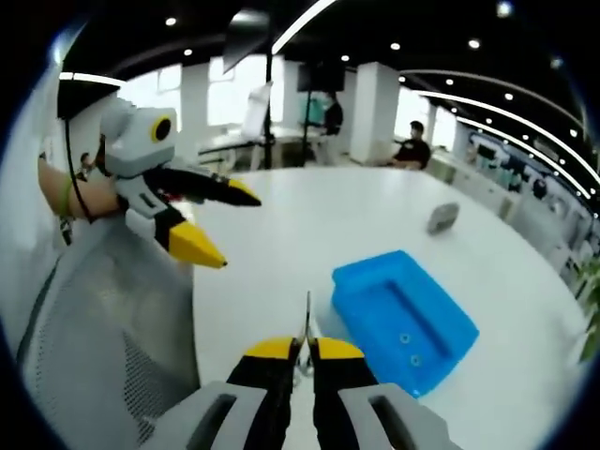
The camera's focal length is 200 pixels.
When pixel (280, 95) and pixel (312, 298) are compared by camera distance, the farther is pixel (280, 95).
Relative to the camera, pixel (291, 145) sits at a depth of 8 ft.
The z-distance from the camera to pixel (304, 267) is 1 ft.
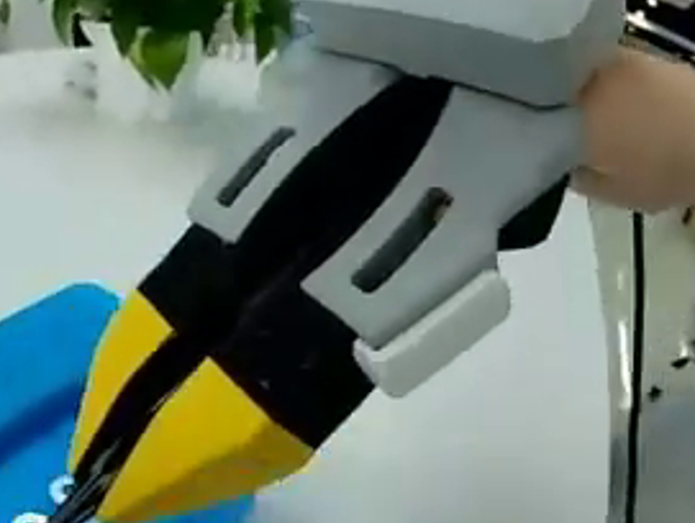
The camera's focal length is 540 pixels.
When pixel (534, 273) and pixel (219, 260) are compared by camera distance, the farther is pixel (534, 273).
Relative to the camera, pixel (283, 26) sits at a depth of 2 ft.
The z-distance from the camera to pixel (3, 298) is 1 ft.
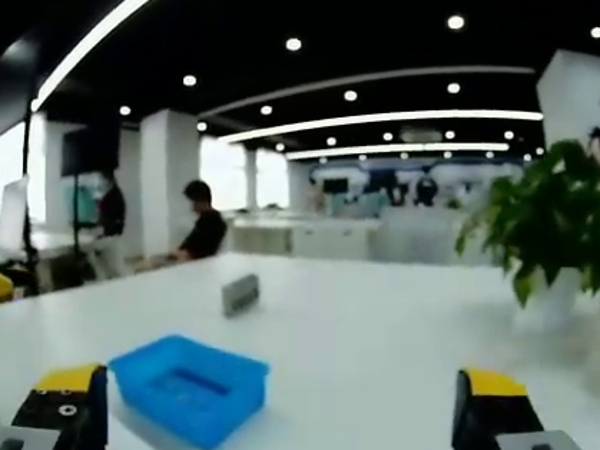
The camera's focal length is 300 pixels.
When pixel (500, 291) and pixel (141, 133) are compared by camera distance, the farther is pixel (141, 133).
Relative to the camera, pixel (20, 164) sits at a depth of 2 ft.
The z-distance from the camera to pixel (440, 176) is 15 ft.
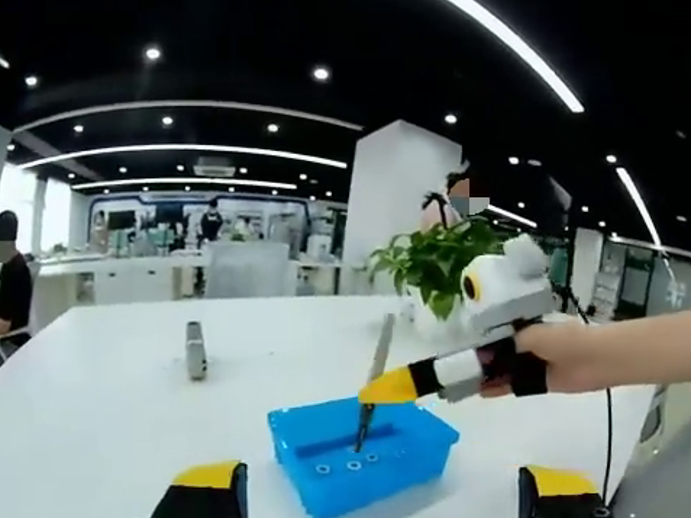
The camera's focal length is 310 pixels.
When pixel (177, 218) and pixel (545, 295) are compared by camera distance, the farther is pixel (177, 218).
